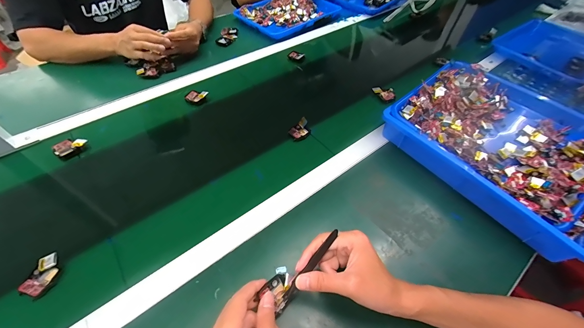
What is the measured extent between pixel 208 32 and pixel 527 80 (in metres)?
0.948

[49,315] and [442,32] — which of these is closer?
[49,315]

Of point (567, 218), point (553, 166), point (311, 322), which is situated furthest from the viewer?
point (553, 166)

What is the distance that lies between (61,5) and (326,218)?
0.944 metres

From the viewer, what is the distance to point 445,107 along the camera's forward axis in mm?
509

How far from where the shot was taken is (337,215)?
42.7 centimetres

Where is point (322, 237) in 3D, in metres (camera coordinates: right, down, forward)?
(0.038, 0.094, 0.321)

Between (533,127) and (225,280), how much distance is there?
2.058 feet

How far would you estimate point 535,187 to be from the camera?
40.7cm

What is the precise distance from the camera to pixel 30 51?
2.170ft

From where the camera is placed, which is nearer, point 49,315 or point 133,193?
point 49,315

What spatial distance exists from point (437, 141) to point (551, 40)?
75.9 cm

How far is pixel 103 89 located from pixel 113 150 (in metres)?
0.229

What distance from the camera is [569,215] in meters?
0.389

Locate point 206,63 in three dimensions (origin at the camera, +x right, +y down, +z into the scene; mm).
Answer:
(-274, -325, 815)

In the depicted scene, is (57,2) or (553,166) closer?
(553,166)

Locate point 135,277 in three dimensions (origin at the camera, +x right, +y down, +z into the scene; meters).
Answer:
(-0.248, 0.179, 0.400)

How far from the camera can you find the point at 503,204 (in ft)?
1.322

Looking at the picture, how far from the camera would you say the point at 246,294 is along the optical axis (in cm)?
27.9

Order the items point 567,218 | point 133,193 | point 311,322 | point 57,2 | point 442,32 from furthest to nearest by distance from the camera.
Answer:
1. point 442,32
2. point 133,193
3. point 57,2
4. point 567,218
5. point 311,322

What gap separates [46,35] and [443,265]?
101.2 centimetres

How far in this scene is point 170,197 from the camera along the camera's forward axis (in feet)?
3.342

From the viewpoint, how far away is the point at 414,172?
505 millimetres
